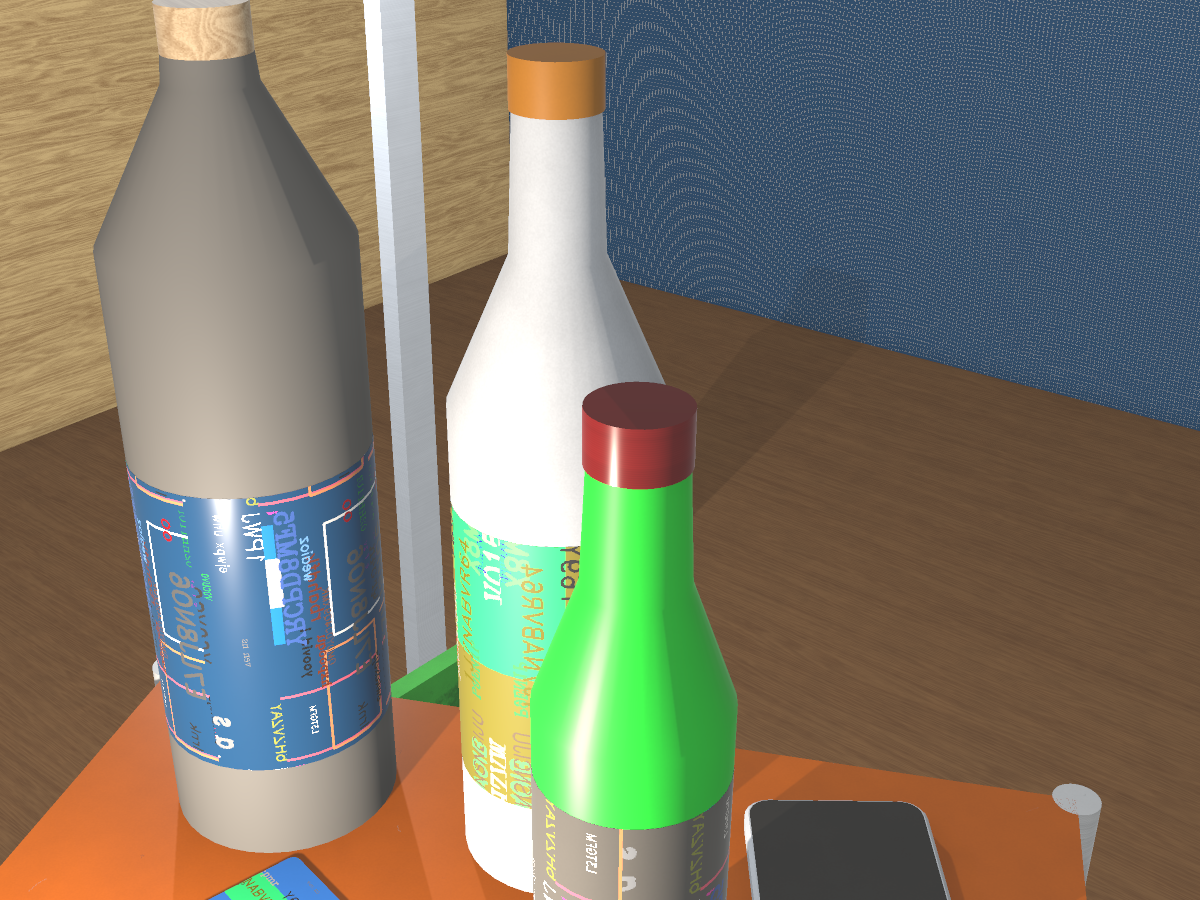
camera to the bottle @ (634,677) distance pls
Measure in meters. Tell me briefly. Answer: I'd estimate 0.39 metres.
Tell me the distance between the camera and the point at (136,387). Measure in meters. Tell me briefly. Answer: 0.48 metres from the camera.
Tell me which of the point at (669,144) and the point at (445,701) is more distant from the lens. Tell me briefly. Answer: the point at (669,144)
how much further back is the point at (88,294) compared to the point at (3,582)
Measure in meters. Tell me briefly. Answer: The point at (88,294) is 0.62 metres farther back.
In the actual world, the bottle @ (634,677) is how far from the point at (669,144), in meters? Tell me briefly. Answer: Best guess: 4.12 metres.
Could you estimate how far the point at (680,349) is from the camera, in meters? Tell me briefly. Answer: 4.17 metres.
